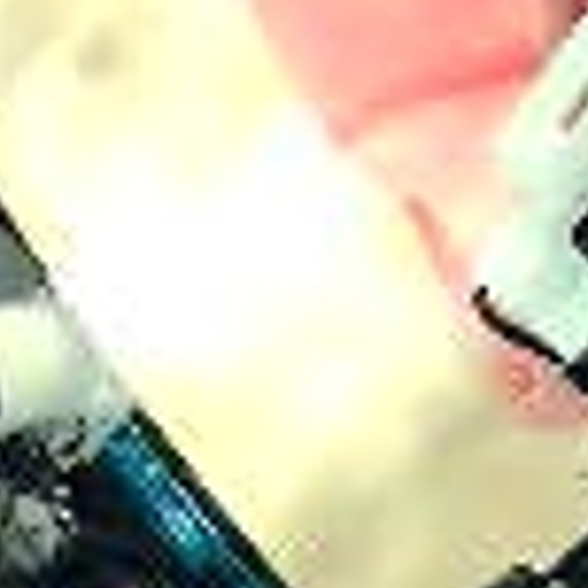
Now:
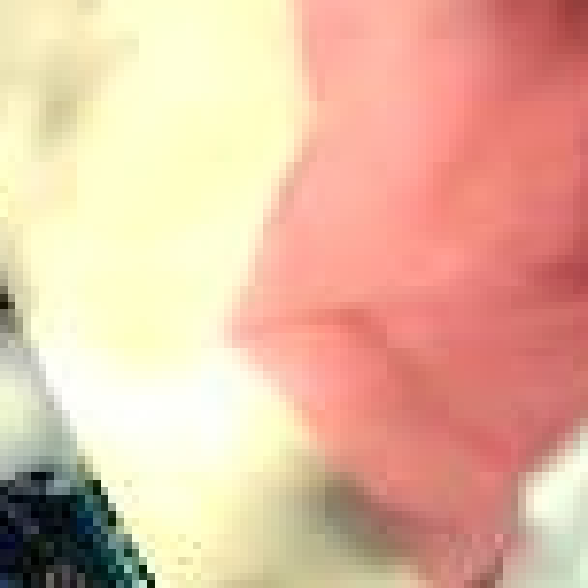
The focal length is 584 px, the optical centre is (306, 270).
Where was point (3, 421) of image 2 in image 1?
[43, 348]
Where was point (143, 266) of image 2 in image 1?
[146, 180]
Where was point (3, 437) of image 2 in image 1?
[44, 360]
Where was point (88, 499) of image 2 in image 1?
[120, 446]
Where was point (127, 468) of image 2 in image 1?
[152, 355]
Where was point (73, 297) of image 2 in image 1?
[93, 230]
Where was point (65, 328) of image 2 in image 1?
[89, 259]
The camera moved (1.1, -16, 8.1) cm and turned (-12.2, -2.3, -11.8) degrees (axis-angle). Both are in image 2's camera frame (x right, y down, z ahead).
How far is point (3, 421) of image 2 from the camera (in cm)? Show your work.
Same point in image 1: (43, 348)
Lens distortion: too large to triangulate
Depth by eye: about 32.4 cm
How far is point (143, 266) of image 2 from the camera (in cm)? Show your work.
Same point in image 1: (146, 180)
Lens distortion: small
With the camera's turn undone = (146, 180) rotated by (12.2, 2.3, 11.8) degrees = (198, 18)
Shift in y = 18 - 266 = -248 px
Pixels from centre = 18 - 270 = -252 px
Depth = (focal length * move down - pixels from centre * move ahead) / shift = (584 * (-16) - (-252) * 8.1) / (-248) = (-9344 - (-2041.2)) / (-248) = -7302.8 / (-248) = 29.4 cm
